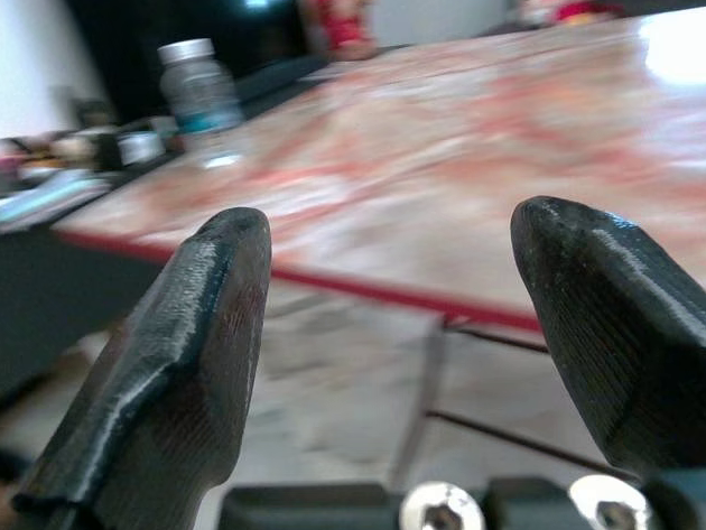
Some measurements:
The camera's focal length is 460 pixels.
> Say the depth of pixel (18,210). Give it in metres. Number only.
0.918
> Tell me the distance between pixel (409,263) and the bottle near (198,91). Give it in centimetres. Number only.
34.0
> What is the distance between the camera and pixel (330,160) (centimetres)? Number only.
48.9
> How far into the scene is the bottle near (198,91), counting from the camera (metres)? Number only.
0.492
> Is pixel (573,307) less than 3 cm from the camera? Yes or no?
no
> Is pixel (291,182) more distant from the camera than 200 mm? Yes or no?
yes
